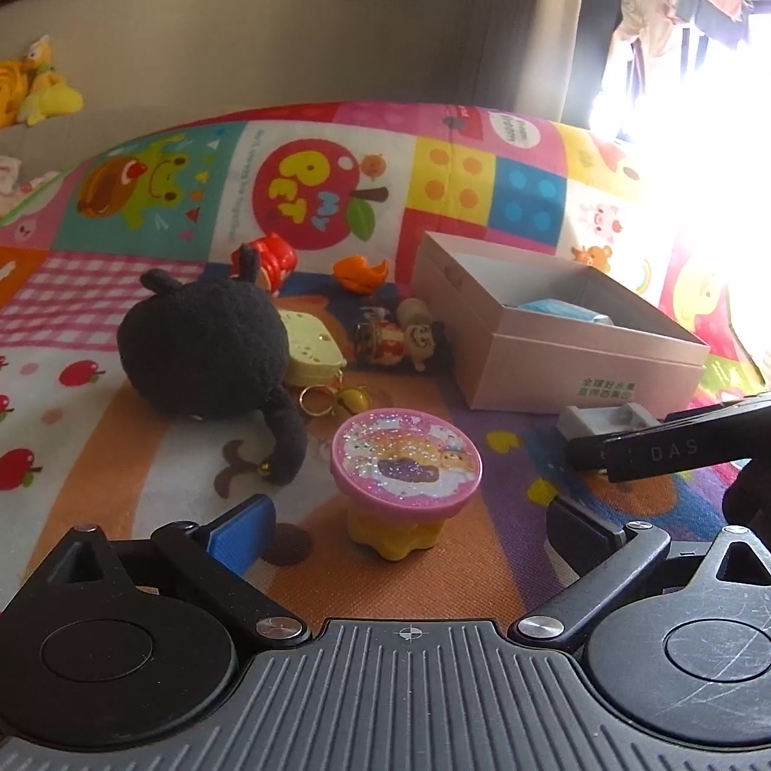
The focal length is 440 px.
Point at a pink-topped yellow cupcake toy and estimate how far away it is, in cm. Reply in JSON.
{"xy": [405, 481], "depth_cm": 14.6}
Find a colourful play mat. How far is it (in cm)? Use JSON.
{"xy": [52, 416], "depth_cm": 18.4}
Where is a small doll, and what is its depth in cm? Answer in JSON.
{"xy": [402, 341], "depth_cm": 28.8}
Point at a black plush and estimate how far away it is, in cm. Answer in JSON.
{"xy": [206, 350], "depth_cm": 18.3}
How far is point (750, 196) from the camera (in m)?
1.718
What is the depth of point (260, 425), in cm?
21.9
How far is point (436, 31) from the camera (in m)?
0.975
